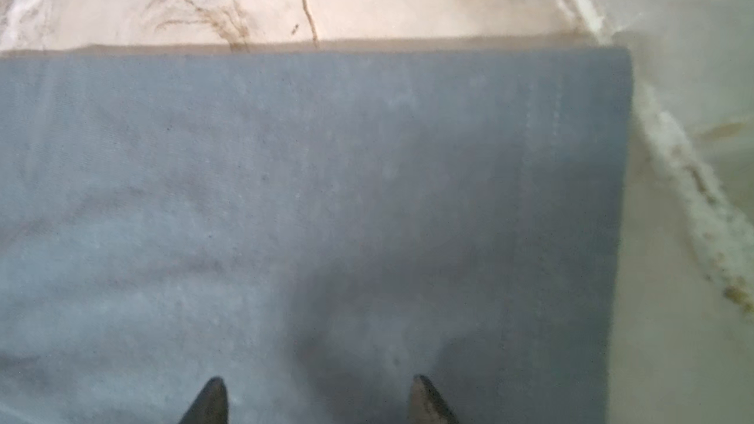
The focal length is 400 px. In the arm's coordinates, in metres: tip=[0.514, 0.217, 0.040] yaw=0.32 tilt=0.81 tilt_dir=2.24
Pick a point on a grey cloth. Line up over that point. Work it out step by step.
Grey cloth: pixel (190, 189)
Spot straight below the gripper: (335, 382)
Error right in the picture ≈ -0.051 m
Error up in the picture ≈ 0.055 m
Picture right, in the arm's axes = (cos(yaw), sin(yaw)) = (cos(0.32), sin(0.32)) = (0.949, 0.315)
Picture up, in the arm's axes = (-sin(yaw), cos(yaw)) = (-0.315, 0.949)
Move = error right · picture right + error up · picture up = -0.051 · (0.949, 0.315) + 0.055 · (-0.315, 0.949) = (-0.066, 0.036) m
Goal = tip + move = (0.514, 0.217) + (-0.066, 0.036) = (0.448, 0.253) m
Distance to move = √((-0.066)² + 0.036²) = 0.075 m
Lined up before moving (within 0.02 m)? 0.075 ≥ 0.02, so no
